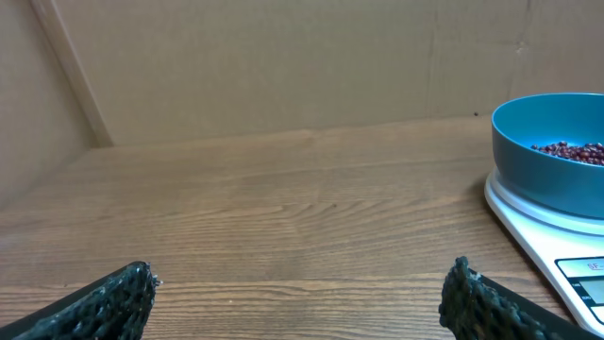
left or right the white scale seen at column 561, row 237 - Right
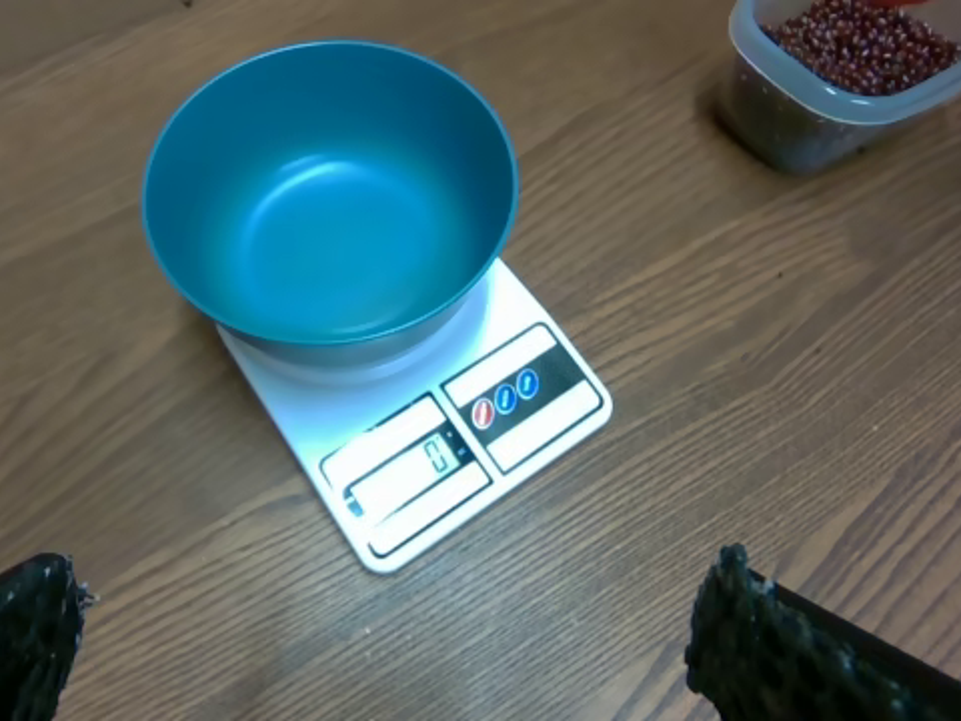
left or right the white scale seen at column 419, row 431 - Right
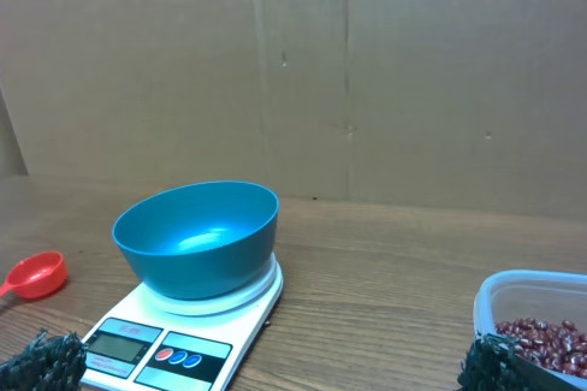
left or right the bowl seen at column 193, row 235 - Left
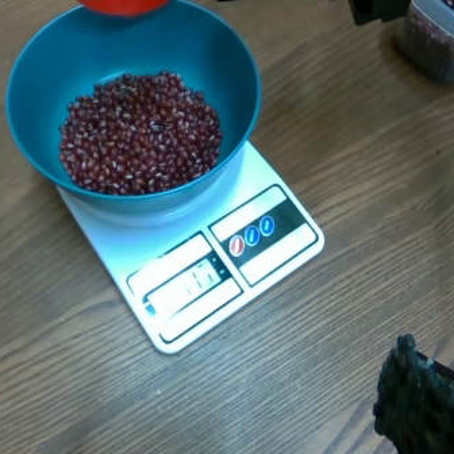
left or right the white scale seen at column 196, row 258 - Right
